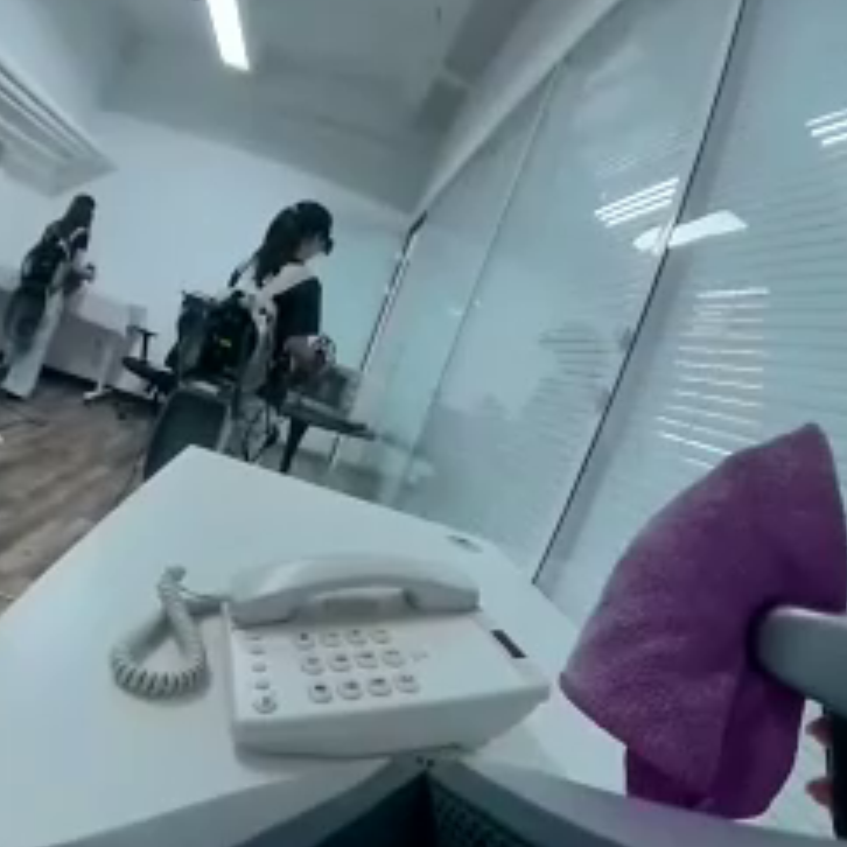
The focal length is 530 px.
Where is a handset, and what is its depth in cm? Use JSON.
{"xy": [267, 593], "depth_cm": 37.1}
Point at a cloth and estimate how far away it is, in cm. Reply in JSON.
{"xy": [663, 673], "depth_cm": 15.4}
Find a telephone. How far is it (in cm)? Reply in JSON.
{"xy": [362, 656], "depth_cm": 35.3}
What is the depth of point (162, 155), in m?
3.745
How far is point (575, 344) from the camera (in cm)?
100.7
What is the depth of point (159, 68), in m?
3.522
